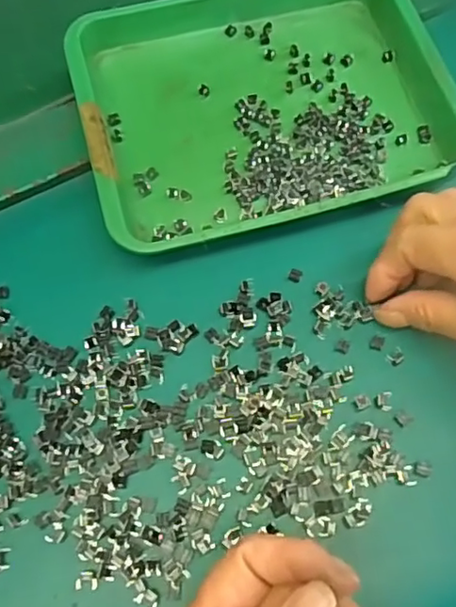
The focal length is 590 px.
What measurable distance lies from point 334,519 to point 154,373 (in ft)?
0.362

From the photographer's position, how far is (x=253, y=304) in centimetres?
31.7

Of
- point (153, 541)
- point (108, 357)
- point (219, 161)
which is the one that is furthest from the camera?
point (219, 161)

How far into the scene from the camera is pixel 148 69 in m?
0.371

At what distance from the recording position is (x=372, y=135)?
0.356 m

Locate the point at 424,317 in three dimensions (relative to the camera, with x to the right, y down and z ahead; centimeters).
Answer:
(9.5, 0.7, 29.0)

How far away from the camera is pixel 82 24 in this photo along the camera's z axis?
0.353m

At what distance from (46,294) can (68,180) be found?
0.075 metres

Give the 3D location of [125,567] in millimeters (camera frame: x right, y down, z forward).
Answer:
(-45, 117, 265)

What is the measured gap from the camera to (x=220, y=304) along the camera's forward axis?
0.317m

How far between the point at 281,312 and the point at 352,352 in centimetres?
4.2

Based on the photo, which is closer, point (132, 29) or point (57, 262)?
point (57, 262)

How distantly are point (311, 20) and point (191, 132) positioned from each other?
0.377 feet

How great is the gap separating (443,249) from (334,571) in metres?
0.143

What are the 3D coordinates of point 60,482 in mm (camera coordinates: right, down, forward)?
(-79, 84, 280)

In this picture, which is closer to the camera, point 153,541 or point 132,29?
point 153,541

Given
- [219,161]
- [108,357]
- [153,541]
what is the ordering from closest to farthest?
[153,541], [108,357], [219,161]

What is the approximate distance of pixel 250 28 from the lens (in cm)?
38.0

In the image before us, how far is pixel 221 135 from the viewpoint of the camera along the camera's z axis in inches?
14.05

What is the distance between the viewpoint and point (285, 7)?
0.391 m

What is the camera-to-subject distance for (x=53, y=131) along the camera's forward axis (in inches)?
14.36

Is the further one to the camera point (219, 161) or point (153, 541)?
point (219, 161)

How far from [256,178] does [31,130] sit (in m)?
0.144
